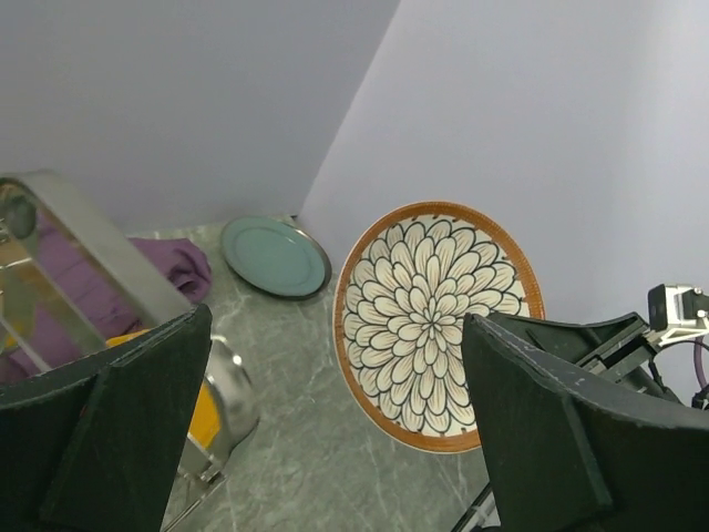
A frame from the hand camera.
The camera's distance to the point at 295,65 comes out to 0.745 m.
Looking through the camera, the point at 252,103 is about 0.745 m away.
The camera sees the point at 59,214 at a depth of 0.210 m.
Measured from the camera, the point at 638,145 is 0.593 m away.
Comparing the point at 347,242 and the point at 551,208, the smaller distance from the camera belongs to the point at 551,208.
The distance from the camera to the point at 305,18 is 0.689 m.
